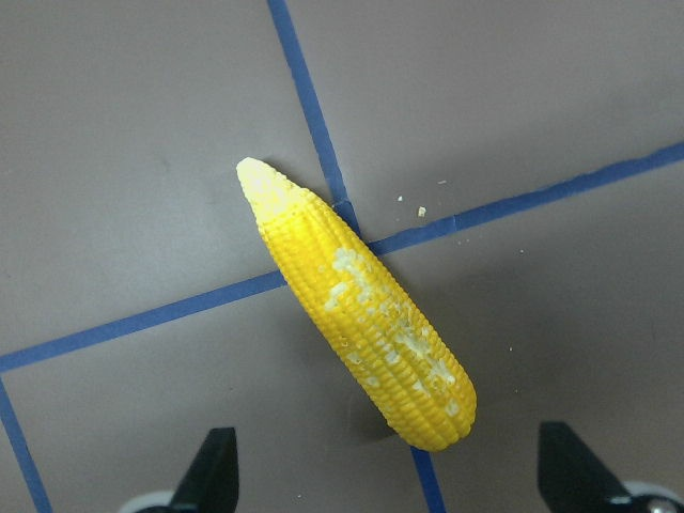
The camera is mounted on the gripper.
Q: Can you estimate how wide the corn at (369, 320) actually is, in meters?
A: Just about 0.047 meters.
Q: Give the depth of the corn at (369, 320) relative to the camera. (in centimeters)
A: Looks like 24.9 centimeters.
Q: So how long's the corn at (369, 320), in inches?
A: I'd put the corn at (369, 320) at 7.2 inches.
